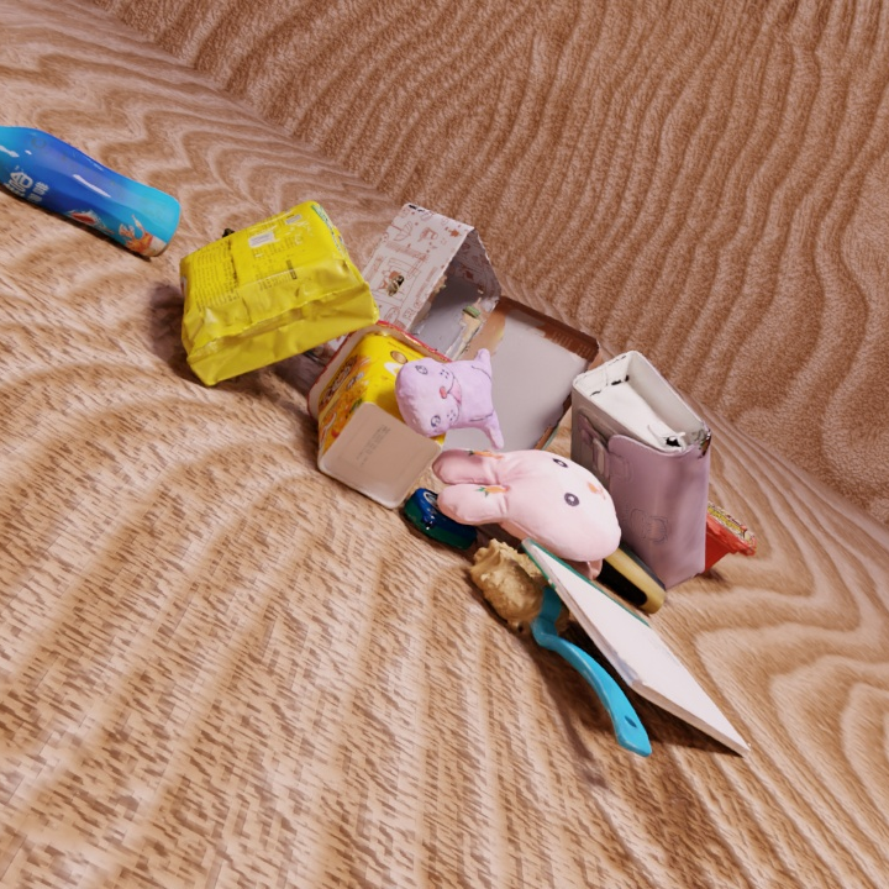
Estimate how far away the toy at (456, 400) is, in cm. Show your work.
Edges: (396, 400), (492, 400)
True size across the view ≈ 7.5 cm
Apparent size = 492 − 396 = 96 px
Focal length ≈ 1130 px
Distance from the camera = focal length × true size ÷ apparent size = 1130 × 7.5 ÷ 96 = 88.3 cm
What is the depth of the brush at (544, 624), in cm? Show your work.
Edges: (474, 554), (651, 750)
True size across the view ≈ 18.6 cm
Apparent size = √((651 − 474)² + (750 − 554)²) = 264 px
Distance from the camera = focal length × true size ÷ apparent size = 1130 × 18.6 ÷ 264 = 79.6 cm
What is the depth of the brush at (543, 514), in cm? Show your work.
Edges: (485, 456), (617, 527)
True size across the view ≈ 13.1 cm
Apparent size = √((617 − 485)² + (527 − 456)²) = 150 px
Distance from the camera = focal length × true size ÷ apparent size = 1130 × 13.1 ÷ 150 = 98.7 cm
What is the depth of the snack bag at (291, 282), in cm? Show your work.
Edges: (181, 339), (357, 267)
True size across the view ≈ 16.5 cm
Apparent size = √((357 − 181)² + (339 − 267)²) = 190 px
Distance from the camera = focal length × true size ÷ apparent size = 1130 × 16.5 ÷ 190 = 98.1 cm
